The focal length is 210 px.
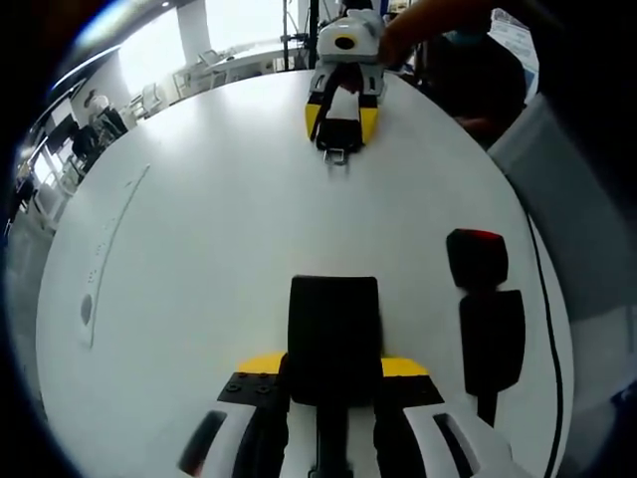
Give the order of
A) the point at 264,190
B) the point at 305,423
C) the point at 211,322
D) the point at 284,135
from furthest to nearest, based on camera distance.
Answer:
the point at 284,135 > the point at 264,190 > the point at 211,322 > the point at 305,423

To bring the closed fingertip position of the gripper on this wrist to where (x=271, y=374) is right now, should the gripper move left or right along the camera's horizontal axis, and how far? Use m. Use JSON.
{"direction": "left", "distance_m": 0.029}

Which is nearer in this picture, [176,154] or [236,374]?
[236,374]

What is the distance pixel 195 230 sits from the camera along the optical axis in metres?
0.174

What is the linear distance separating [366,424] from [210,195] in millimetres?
248

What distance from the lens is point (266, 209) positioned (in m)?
0.183

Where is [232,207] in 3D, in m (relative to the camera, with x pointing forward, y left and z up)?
(0.185, 0.093, 0.045)

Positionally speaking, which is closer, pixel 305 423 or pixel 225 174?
pixel 305 423

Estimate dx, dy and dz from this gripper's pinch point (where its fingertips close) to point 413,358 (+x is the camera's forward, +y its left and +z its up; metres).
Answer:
(0.010, -0.055, -0.014)

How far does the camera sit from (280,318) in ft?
0.457

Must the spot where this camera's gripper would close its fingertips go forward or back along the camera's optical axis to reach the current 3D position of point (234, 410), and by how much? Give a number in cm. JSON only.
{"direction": "back", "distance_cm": 6.4}

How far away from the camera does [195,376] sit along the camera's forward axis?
11.5 centimetres

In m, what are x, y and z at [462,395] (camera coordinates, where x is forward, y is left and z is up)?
(0.108, -0.100, -0.106)

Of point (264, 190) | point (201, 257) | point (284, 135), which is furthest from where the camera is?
point (284, 135)

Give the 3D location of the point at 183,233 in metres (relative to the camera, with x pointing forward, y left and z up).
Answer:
(0.173, 0.144, 0.021)

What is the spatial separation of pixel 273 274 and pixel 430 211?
0.153 m

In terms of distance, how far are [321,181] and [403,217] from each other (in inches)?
3.36

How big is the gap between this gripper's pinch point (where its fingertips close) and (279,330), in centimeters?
4.3

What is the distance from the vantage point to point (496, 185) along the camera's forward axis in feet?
0.691

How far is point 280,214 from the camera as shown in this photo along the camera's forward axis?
180mm

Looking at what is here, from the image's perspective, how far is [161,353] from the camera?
4.72 inches

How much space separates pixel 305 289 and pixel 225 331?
3.03 inches

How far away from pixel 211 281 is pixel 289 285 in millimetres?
66

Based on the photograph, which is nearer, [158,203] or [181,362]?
[181,362]

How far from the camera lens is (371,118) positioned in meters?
0.204

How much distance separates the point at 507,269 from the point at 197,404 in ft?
0.879

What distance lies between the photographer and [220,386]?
0.374 ft
